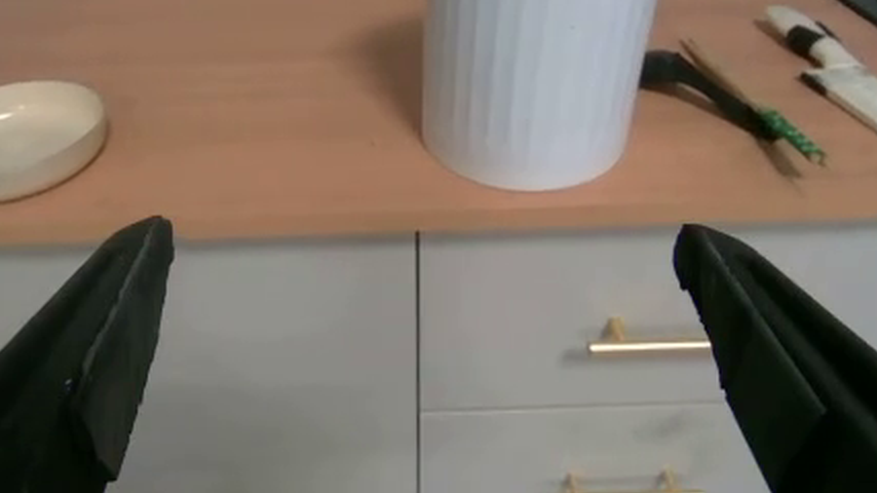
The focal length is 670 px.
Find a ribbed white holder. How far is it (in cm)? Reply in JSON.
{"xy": [547, 21], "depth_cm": 35.0}
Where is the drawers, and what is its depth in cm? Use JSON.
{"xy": [629, 424], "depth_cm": 57.8}
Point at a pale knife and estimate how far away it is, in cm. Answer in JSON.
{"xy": [875, 89], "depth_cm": 46.8}
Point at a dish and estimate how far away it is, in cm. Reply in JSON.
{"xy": [3, 136], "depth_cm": 46.7}
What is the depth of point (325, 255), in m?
0.445
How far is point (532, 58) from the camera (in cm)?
36.3
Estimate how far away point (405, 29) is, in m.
0.594
